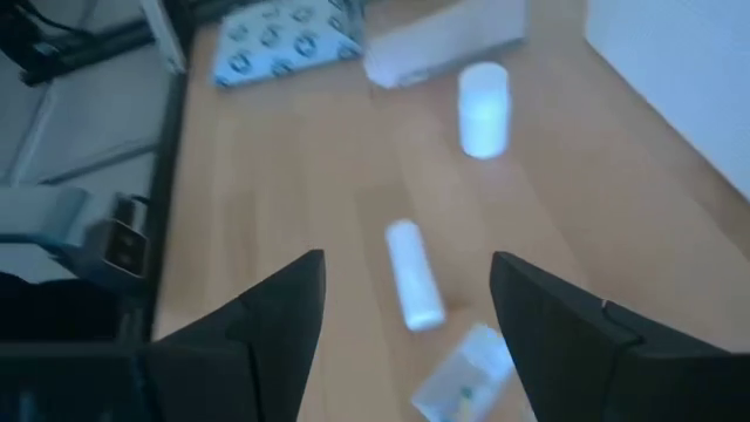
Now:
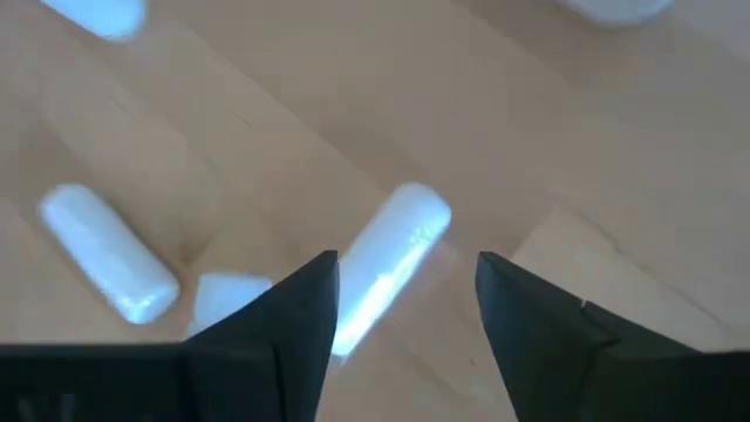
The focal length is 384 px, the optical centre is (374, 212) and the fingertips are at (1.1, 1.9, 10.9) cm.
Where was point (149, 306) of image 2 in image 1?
[422, 321]
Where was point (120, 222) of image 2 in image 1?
[425, 261]
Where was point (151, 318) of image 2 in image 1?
[417, 329]
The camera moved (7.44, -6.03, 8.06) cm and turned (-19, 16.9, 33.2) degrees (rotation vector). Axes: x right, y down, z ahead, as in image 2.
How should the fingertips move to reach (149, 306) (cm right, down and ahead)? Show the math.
Same point in image 1: (422, 321)
Lens distortion: small
Corrected for the turn = (422, 321) rotated by (19, -16.9, -33.2) degrees = (328, 186)
Shift in x = 328 − 149 = 179 px
Pixels from centre = 328 − 374 = -46 px
Depth = (focal length × move right − pixels from centre × move ahead) / shift = (384 × 7.44 − (-46) × 8.06) / 179 = (2856.96 − (-370.76)) / 179 = 3227.72 / 179 = 18.0 cm
Right of the camera ≈ -10.7 cm
Down from the camera ≈ 4.5 cm
From the fingertips = (right, down, depth) − fingertips = (-10.7, 4.5, 18.0) − (1.1, 1.9, 10.9) = (-11.8, 2.6, 7.1) cm
Is that point where the fingertips would close? no
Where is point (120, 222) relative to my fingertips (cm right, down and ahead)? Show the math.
Same point in image 1: (425, 261)
Lens distortion: small
Corrected for the turn = (425, 261) rotated by (19, -16.9, -33.2) degrees = (298, 135)
Shift in x = 298 − 120 = 178 px
Pixels from centre = 298 − 374 = -76 px
Depth = (focal length × move right − pixels from centre × move ahead) / shift = (384 × 7.44 − (-76) × 8.06) / 178 = (2856.96 − (-612.56)) / 178 = 3469.52 / 178 = 19.5 cm
Right of the camera ≈ -13.1 cm
Down from the camera ≈ 0.5 cm
From the fingertips = (right, down, depth) − fingertips = (-13.1, 0.5, 19.5) − (1.1, 1.9, 10.9) = (-14.2, -1.4, 8.6) cm
Is that point where the fingertips would close? no
